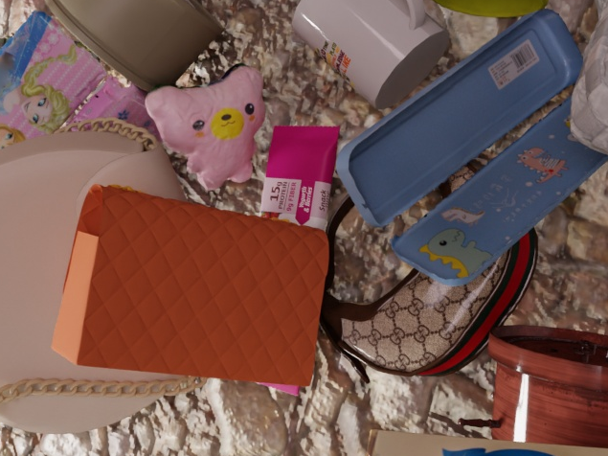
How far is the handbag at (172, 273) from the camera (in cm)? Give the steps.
Opposite edges: (66, 271), (321, 308)
Real size ≈ 17.1 cm
Size in pixels = √((321 − 66)² + (308 − 271)²) = 258 px
Focal length ≈ 880 px
Depth = focal length × real size / size in pixels = 880 × 17.1 / 258 = 58.3 cm
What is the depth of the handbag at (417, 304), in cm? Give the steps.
Opposite edges: (325, 286), (528, 286)
Real size ≈ 14.4 cm
Size in pixels = 528 − 325 = 203 px
Depth = focal length × real size / size in pixels = 880 × 14.4 / 203 = 62.4 cm
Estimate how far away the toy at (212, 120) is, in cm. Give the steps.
Opposite edges: (234, 66), (234, 182)
Real size ≈ 9.1 cm
Size in pixels = 182 − 66 = 116 px
Depth = focal length × real size / size in pixels = 880 × 9.1 / 116 = 69.0 cm
